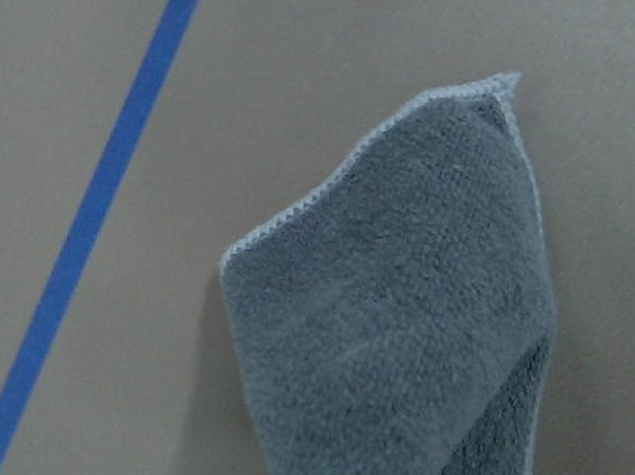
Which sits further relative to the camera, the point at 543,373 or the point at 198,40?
the point at 198,40

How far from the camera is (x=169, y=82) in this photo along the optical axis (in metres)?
0.226

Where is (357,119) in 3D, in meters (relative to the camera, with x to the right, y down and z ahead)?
(0.013, -0.038, 0.220)

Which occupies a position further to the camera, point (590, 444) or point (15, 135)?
point (15, 135)

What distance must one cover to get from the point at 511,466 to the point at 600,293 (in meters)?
0.058

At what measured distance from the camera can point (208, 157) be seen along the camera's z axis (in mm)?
222

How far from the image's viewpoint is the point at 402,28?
0.222 m

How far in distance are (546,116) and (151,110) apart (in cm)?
12.7

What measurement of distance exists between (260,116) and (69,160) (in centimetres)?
6.7

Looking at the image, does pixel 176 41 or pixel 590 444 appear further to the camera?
pixel 176 41

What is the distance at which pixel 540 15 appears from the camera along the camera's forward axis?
0.220 metres

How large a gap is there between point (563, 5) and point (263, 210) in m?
0.115

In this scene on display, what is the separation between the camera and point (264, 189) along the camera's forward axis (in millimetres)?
219

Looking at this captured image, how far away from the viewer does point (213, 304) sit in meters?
0.216

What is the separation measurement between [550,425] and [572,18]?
126 mm

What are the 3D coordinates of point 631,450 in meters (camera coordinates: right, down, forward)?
(0.091, 0.062, 0.203)

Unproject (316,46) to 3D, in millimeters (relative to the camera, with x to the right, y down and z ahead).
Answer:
(-1, -63, 224)

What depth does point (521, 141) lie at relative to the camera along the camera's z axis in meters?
0.215

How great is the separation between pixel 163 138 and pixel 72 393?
0.292 feet

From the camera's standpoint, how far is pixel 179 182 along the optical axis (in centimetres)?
22.2

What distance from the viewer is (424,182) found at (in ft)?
0.679
